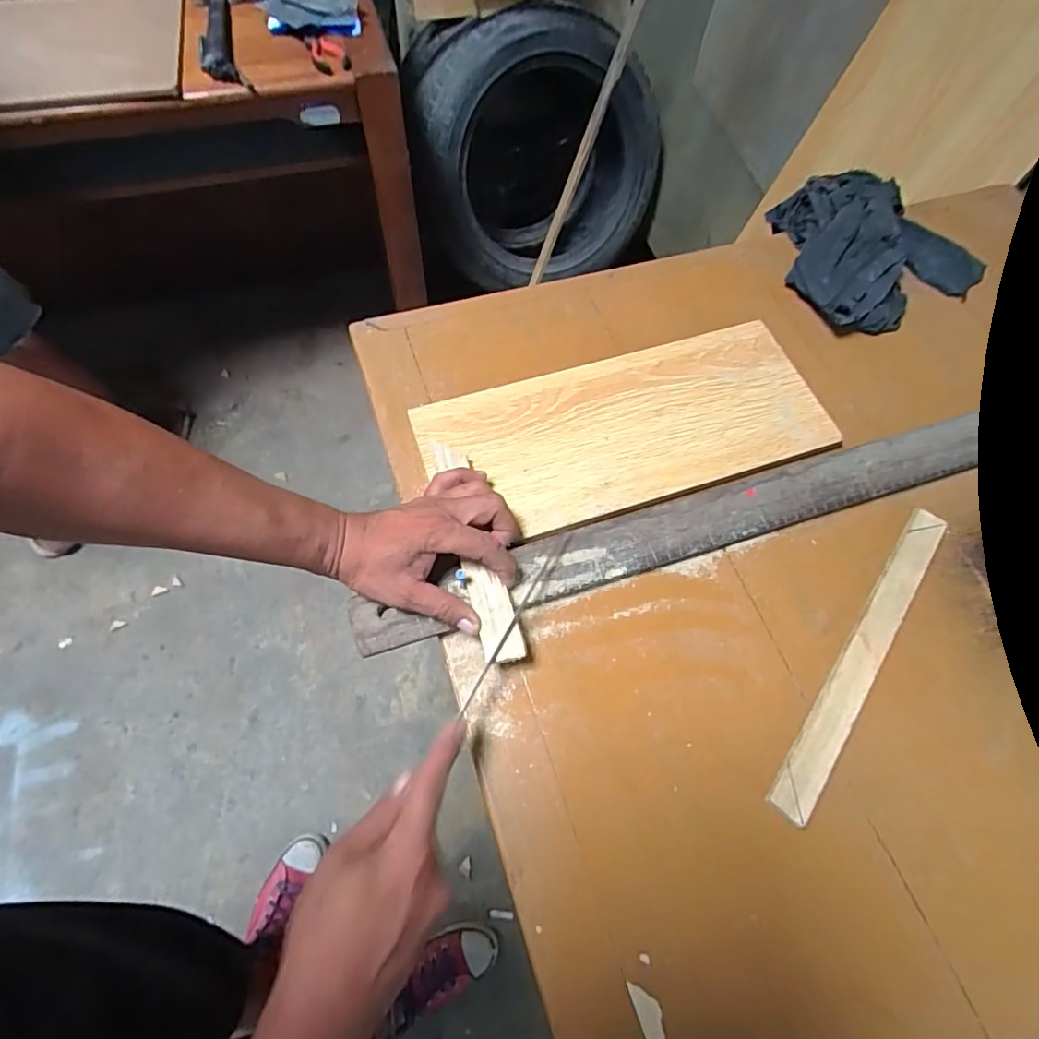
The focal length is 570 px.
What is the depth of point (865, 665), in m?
0.44
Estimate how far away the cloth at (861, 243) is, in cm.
64.6
